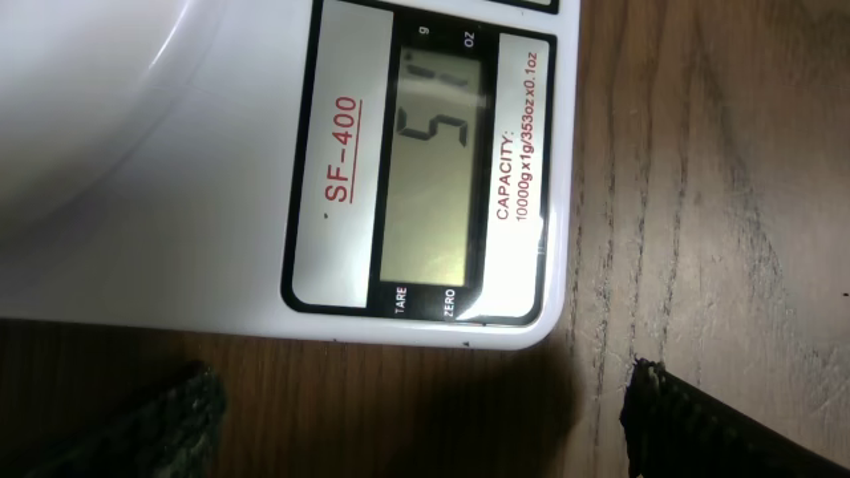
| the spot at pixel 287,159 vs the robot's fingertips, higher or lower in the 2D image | higher |
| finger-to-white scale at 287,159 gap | 5.8cm |
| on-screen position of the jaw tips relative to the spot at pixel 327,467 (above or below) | above |
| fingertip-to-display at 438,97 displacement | 0.3cm to the right; 5.8cm up; 3.1cm forward |
